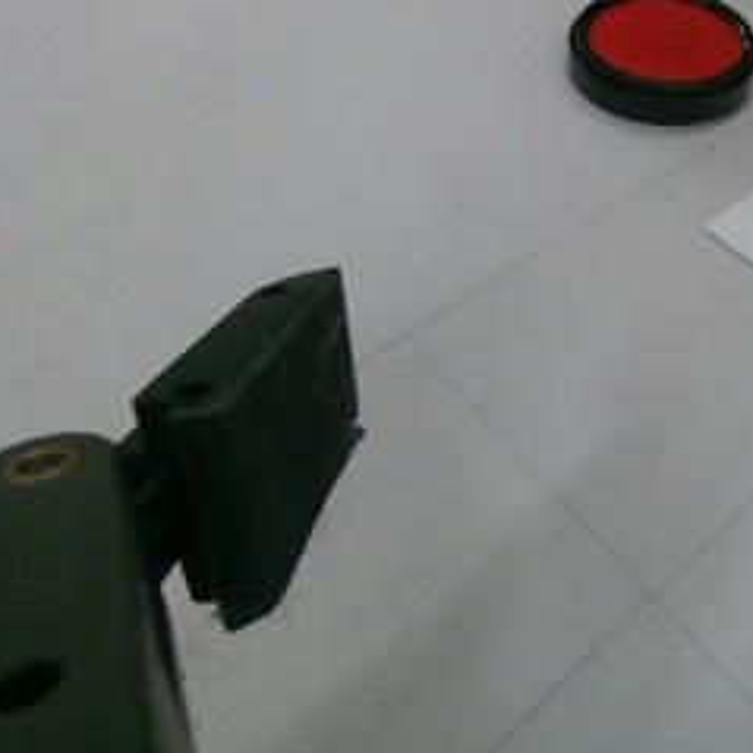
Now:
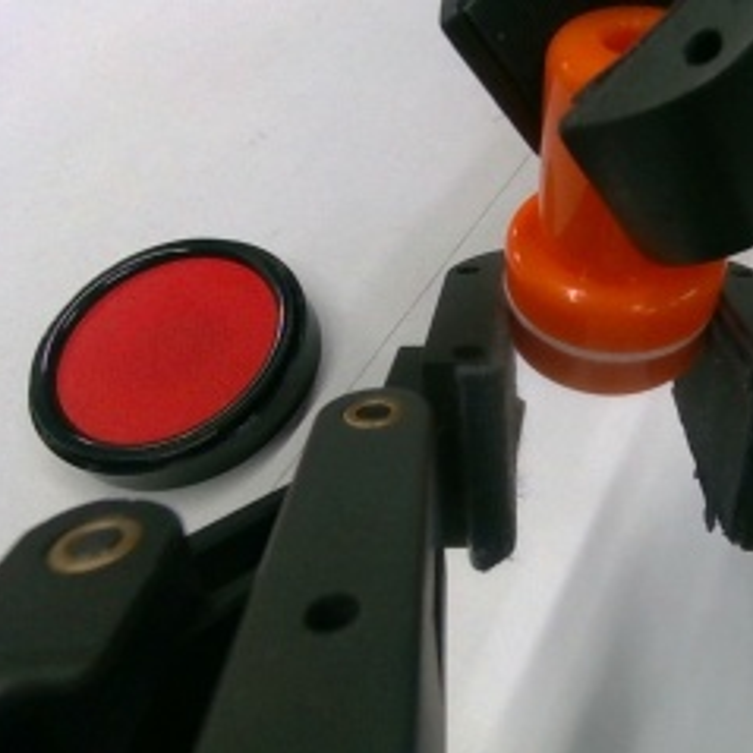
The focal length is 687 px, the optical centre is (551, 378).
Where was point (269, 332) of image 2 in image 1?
[739, 51]
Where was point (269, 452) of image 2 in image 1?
[717, 124]
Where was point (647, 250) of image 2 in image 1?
moved
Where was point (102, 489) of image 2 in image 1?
[602, 111]
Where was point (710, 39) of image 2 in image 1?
moved
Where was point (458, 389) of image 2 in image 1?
on the gripper
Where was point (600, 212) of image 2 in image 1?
moved
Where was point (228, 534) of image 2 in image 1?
on the gripper
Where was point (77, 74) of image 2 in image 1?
out of view
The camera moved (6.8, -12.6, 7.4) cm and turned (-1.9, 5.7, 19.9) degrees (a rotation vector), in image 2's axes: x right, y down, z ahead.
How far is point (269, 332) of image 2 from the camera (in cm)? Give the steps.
Same point in image 1: (739, 51)
Lens distortion: small
Corrected for the turn = (739, 51) rotated by (1.9, -5.7, -19.9) degrees = (546, -6)
Shift in y = -6 - 332 = -338 px
Pixels from centre = -6 - 378 = -384 px
Depth = (focal length * move down - pixels from centre * move ahead) / shift = (687 * (-12.6) - (-384) * 7.4) / (-338) = (-8656.2 - (-2841.6)) / (-338) = -5814.6 / (-338) = 17.2 cm
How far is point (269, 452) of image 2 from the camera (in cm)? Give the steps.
Same point in image 1: (717, 124)
Lens distortion: small
Corrected for the turn = (717, 124) rotated by (1.9, -5.7, -19.9) degrees = (550, 72)
Shift in y = 72 - 452 = -380 px
Pixels from centre = 72 - 378 = -306 px
Depth = (focal length * move down - pixels from centre * move ahead) / shift = (687 * (-12.6) - (-306) * 7.4) / (-380) = (-8656.2 - (-2264.4)) / (-380) = -6391.8 / (-380) = 16.8 cm
